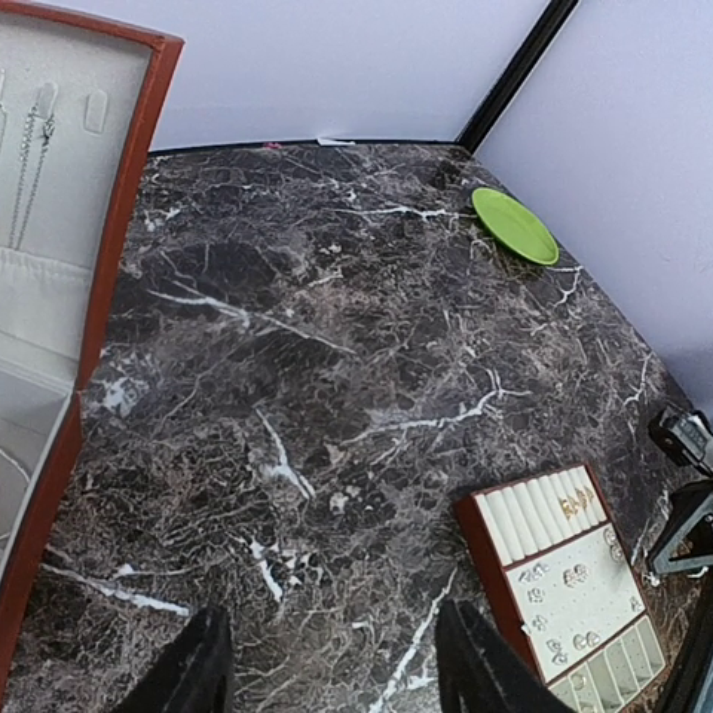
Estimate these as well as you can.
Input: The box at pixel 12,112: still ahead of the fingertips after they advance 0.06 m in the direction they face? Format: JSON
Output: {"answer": true}
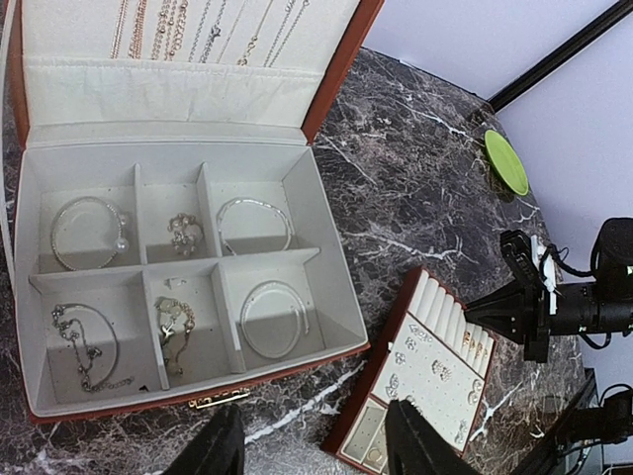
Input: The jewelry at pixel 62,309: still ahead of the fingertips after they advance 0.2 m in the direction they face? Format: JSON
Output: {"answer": false}
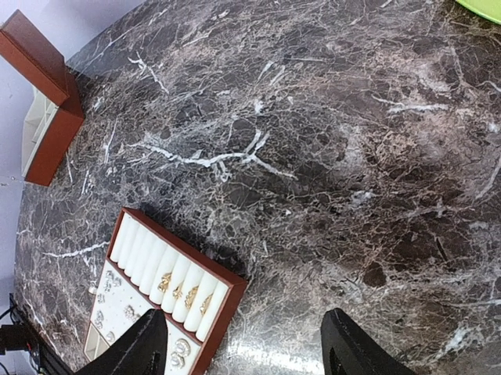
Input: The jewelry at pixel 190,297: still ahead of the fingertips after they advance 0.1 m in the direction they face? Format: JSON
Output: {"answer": false}
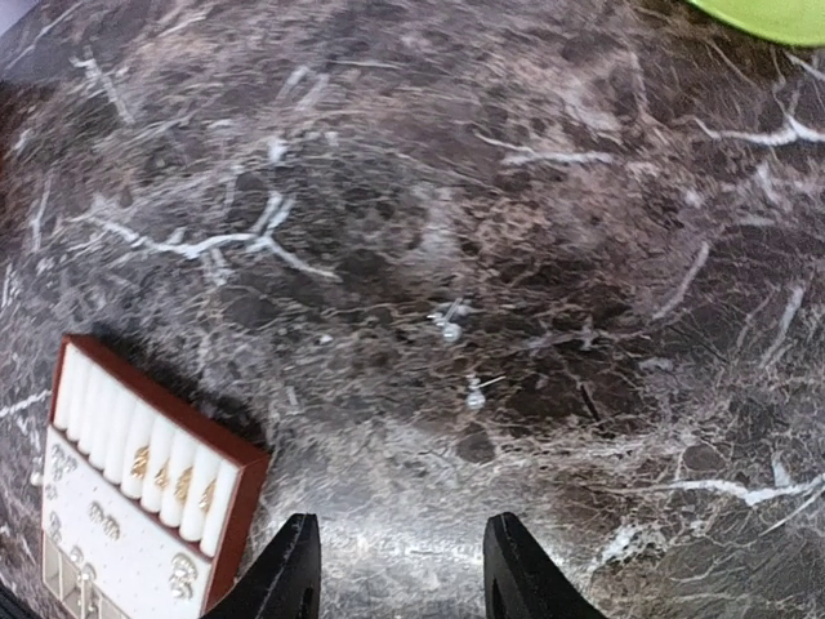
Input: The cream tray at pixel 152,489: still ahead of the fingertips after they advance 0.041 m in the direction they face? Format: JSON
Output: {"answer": true}
